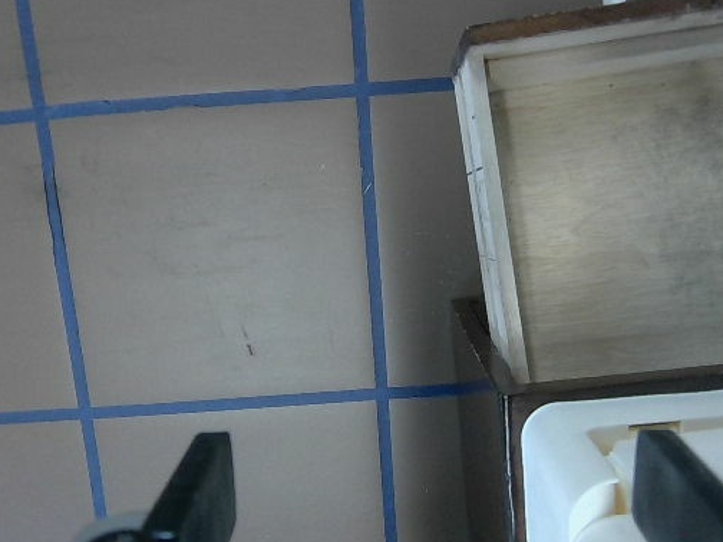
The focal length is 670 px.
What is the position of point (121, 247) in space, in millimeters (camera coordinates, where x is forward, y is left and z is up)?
(520, 183, 18)

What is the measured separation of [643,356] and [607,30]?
0.186m

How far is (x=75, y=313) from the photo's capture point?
530mm

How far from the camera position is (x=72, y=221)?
1.700ft

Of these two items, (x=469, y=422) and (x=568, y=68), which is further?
(x=469, y=422)

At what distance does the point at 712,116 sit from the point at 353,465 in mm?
362

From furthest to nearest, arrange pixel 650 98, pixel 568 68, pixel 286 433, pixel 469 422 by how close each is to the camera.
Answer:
pixel 286 433, pixel 469 422, pixel 650 98, pixel 568 68

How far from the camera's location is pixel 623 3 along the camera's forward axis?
1.019 feet

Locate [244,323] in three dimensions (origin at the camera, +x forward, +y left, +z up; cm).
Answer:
(52.7, 9.1, -4.1)

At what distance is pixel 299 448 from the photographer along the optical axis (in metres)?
0.542

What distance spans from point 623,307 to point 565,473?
0.535 ft

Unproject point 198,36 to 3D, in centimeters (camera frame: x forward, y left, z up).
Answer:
(49.3, 11.8, 17.0)

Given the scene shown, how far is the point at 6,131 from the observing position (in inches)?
20.02

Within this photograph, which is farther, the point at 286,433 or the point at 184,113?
the point at 286,433

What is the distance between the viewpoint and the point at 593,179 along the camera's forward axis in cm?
38.4

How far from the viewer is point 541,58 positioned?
34.0 centimetres

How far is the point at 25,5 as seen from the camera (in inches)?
19.40

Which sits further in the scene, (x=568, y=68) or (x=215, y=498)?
(x=568, y=68)

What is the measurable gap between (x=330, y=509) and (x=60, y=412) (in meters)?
0.230

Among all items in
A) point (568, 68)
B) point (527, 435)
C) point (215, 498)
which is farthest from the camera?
point (568, 68)

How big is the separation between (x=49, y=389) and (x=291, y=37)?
333mm

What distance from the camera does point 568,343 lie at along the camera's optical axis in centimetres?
39.1

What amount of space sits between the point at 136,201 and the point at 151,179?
0.79 inches
